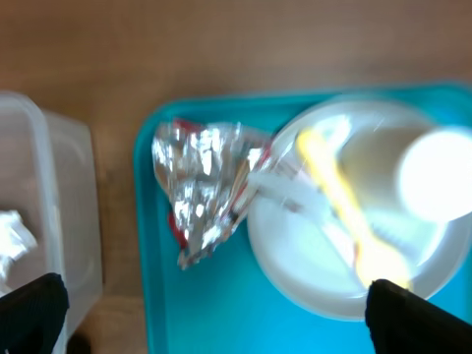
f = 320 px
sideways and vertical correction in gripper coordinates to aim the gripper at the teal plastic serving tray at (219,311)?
0.3 cm to the right, 17.0 cm down.
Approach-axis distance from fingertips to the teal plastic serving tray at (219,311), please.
Roughly 14.1 cm.
